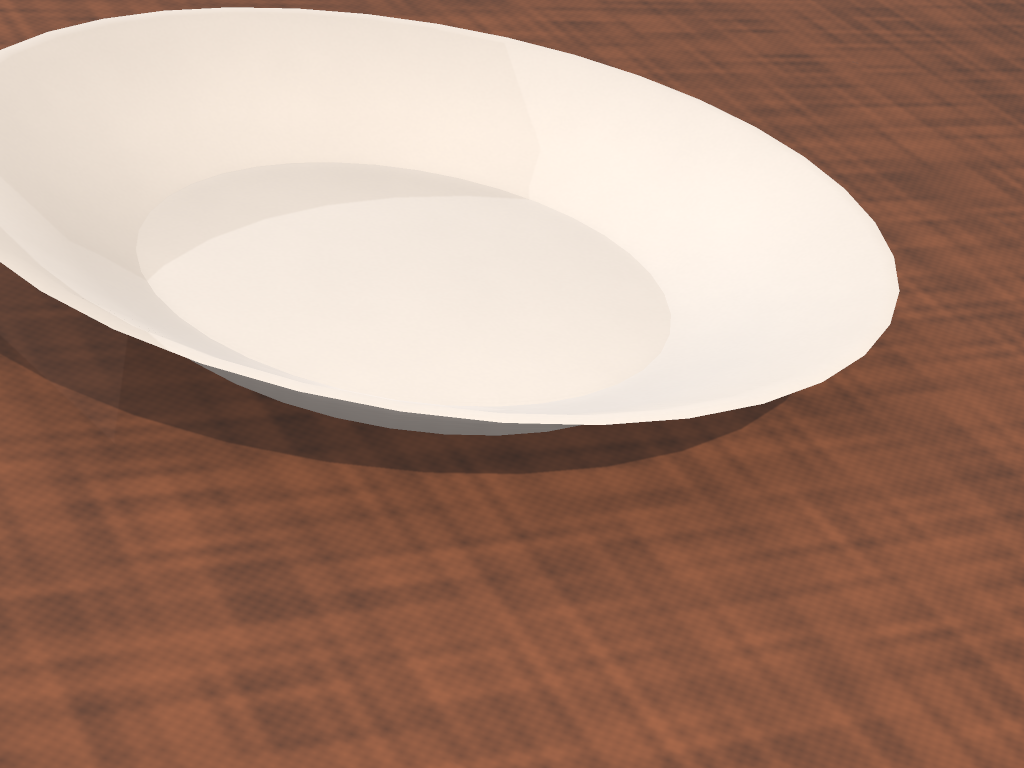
Input: How far does pixel column 474, row 736 lie from the point of view of this shot?
Options: 30.9cm | 18.8cm
Output: 30.9cm
Input: Straight-line distance, pixel column 576, row 651 to the plate near column 426, row 221?
Options: 14.1cm | 28.1cm
Output: 14.1cm
Input: What's the as-the-crow-flies distance from pixel column 591, row 287 to pixel column 474, row 736?
Options: 14.5cm | 31.4cm
Output: 14.5cm
Input: Distance between pixel column 133, row 4 and pixel column 505, row 356 please
Options: 9.0cm | 18.9cm
Output: 18.9cm
Input: How far back from the lens is pixel column 133, row 4?
Options: 54.4cm | 25.6cm
Output: 54.4cm
Input: distance from camera to the plate near column 426, row 221?
Options: 26.5cm | 45.0cm | 15.6cm | 76.3cm
Output: 45.0cm
Input: What's the range from the camera to pixel column 269, row 201?
Options: 69.2cm | 44.5cm
Output: 44.5cm
Input: i need the depth for pixel column 505, row 356
Options: 79.5cm | 40.3cm | 56.6cm
Output: 40.3cm
